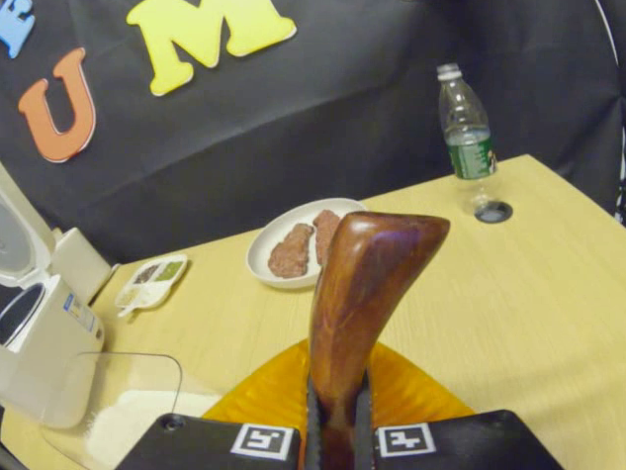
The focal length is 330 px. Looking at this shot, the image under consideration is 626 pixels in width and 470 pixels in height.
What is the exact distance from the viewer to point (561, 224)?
0.318 metres

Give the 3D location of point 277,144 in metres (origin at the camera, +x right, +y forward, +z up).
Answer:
(-0.078, 0.652, 0.216)

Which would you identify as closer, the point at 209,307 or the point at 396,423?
the point at 396,423

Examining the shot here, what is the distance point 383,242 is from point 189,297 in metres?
0.505

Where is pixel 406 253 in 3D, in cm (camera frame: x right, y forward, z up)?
(2.4, 7.8, -0.6)

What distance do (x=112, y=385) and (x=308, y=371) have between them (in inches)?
17.76

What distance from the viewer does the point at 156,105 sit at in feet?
2.038

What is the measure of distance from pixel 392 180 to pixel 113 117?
2.335ft

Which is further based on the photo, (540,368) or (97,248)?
(97,248)

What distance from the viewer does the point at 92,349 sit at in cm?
38.6

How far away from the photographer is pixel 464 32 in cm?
46.8

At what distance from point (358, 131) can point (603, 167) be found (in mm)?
692

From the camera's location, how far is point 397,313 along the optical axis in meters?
0.330

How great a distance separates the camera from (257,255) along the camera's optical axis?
52.1 centimetres

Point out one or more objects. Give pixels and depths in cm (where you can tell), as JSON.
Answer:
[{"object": "wooden spoon", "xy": [358, 288], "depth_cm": 8.2}, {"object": "water bottle", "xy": [468, 129]}, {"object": "clear rice container", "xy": [124, 411]}, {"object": "table", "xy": [568, 318], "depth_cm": 21.9}, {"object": "small sauce tray", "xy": [149, 283], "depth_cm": 57.5}]

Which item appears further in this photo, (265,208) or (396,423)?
(265,208)

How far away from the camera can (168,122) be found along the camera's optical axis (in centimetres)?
64.1

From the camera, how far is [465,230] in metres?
0.397
